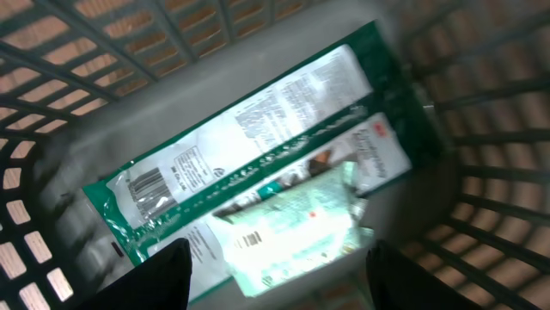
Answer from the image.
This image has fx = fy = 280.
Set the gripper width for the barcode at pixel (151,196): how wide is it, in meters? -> About 0.03m
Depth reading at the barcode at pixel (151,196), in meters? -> About 0.24m
